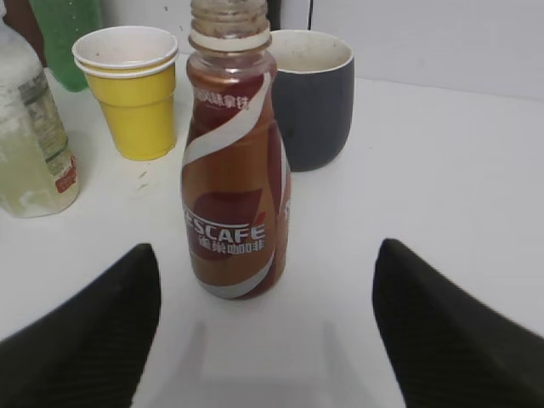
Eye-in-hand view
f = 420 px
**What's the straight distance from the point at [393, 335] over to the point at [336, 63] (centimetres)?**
~24.4 cm

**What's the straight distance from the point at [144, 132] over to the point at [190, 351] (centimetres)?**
~17.2 cm

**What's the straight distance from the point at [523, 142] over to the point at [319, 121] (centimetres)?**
~19.7 cm

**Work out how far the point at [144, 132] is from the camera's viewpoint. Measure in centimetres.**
~31.7 cm

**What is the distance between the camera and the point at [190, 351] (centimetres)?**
~21.3 cm

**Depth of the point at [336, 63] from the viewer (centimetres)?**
~31.3 cm

